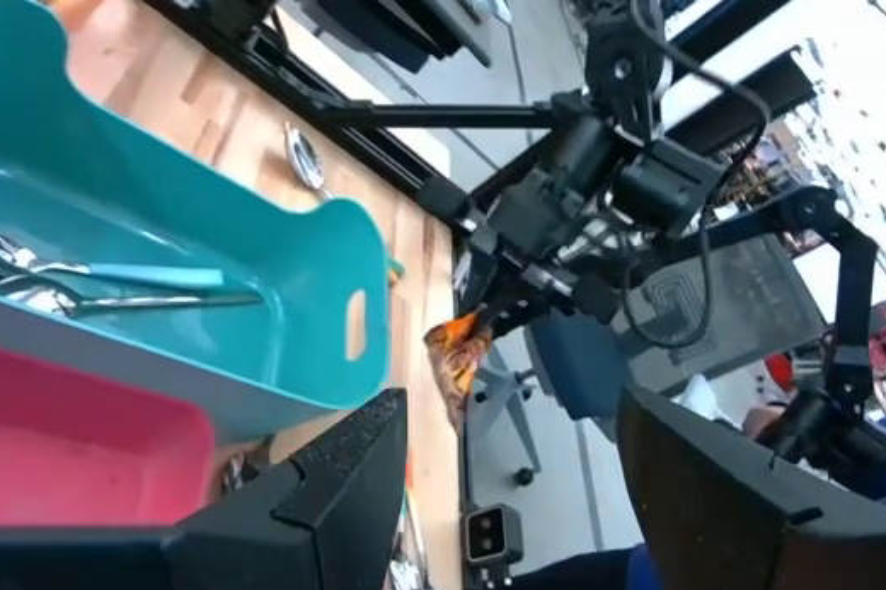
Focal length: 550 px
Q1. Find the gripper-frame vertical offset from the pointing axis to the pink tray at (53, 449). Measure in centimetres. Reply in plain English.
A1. The up/down offset of the pink tray at (53, 449) from the tool axis, in the tool frame, is 12.3 cm down.

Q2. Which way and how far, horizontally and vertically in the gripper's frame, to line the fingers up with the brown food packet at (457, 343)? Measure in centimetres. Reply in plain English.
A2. In gripper coordinates, pointing the fingers straight at the brown food packet at (457, 343) calls for a shift of 1.7 cm to the left and 12.2 cm down.

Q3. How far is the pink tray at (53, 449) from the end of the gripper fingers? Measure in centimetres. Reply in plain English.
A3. The Euclidean distance from the gripper fingertips to the pink tray at (53, 449) is 32.0 cm.

